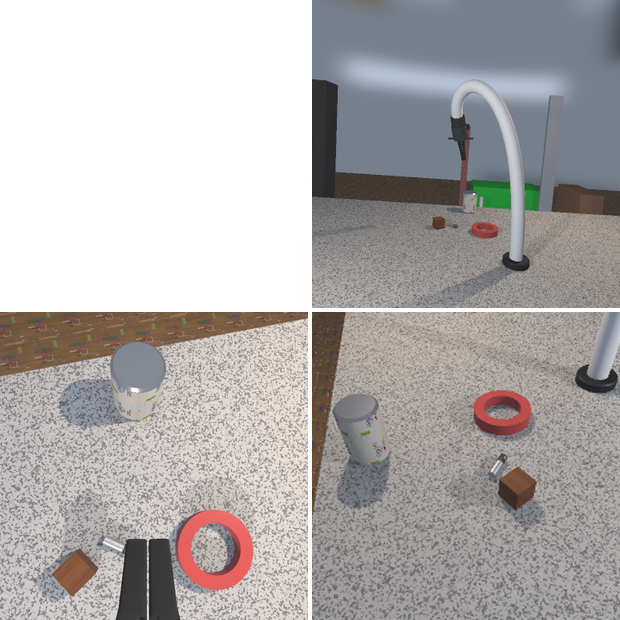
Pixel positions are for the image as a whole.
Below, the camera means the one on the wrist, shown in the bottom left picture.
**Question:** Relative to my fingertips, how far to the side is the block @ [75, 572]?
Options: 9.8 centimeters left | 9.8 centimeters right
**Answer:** 9.8 centimeters left

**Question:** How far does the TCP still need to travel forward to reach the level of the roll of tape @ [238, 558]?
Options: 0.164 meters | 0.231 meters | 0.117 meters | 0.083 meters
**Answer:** 0.231 meters

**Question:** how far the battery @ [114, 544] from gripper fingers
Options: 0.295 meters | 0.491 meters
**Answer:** 0.295 meters

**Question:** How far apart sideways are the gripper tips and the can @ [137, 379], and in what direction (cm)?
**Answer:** 1.3 centimeters left.

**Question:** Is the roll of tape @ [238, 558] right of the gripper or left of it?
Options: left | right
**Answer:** right

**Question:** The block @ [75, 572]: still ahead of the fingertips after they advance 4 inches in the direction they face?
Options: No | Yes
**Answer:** Yes

